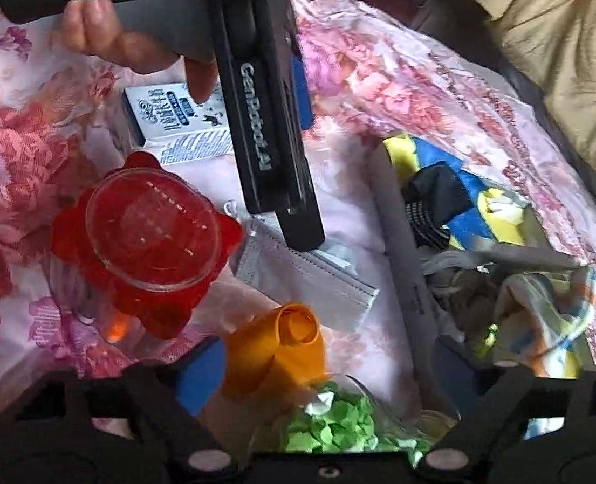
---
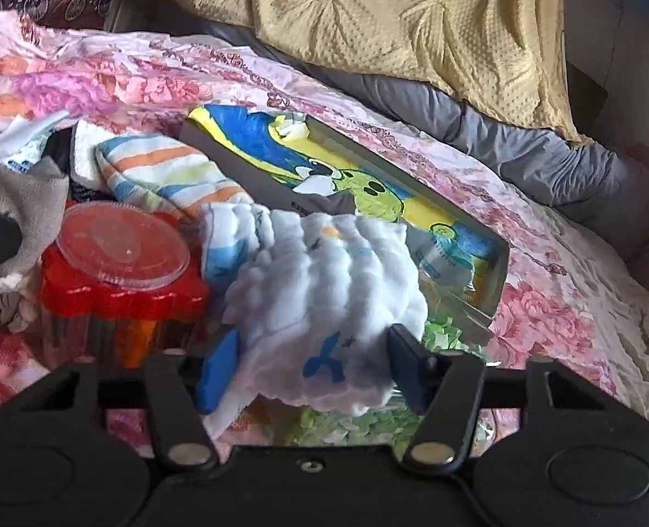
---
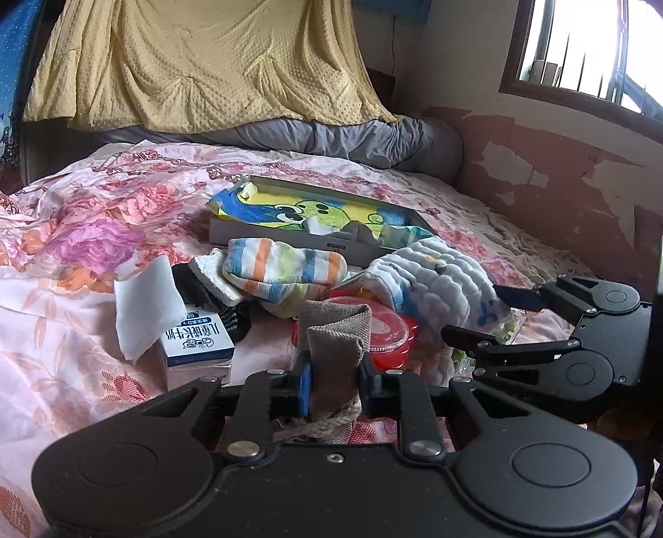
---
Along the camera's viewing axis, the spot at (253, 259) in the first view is 0.23 metres out.
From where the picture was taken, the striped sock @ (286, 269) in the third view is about 0.29 metres away.
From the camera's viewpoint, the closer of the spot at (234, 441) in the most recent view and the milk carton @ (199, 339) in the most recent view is the spot at (234, 441) in the most recent view.
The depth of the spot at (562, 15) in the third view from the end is 0.93 metres.
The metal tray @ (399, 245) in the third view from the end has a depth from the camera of 0.31 metres.
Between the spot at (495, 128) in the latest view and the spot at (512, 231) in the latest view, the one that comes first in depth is the spot at (512, 231) in the latest view.
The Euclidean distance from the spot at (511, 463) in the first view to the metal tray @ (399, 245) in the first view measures 0.26 metres.
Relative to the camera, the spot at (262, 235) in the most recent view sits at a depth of 0.39 metres.
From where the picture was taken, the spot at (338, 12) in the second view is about 1.09 metres away.
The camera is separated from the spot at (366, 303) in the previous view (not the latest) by 0.15 metres.
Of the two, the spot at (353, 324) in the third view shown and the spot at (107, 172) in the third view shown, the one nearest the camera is the spot at (353, 324) in the third view shown.
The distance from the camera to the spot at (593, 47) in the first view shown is 0.88 metres.
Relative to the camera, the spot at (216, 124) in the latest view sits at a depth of 0.96 metres.
